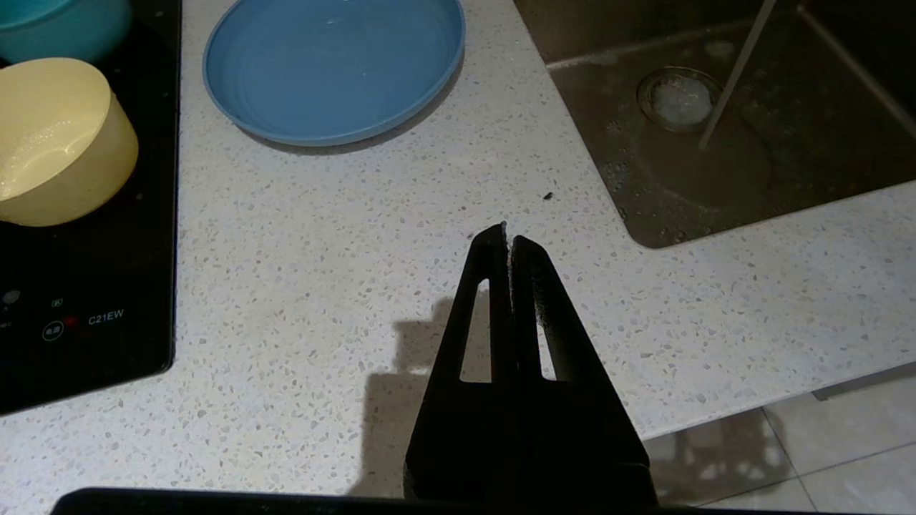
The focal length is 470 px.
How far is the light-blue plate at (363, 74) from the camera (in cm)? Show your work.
True size ≈ 18.7 cm
Opposite edges: (202, 74), (454, 74)
Size in pixels = 454 - 202 = 252 px
Distance from the camera = focal length · true size / size in pixels = 470 · 18.7 / 252 = 34.9 cm
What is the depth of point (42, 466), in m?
0.26
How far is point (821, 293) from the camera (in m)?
0.27
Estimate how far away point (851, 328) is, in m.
0.26
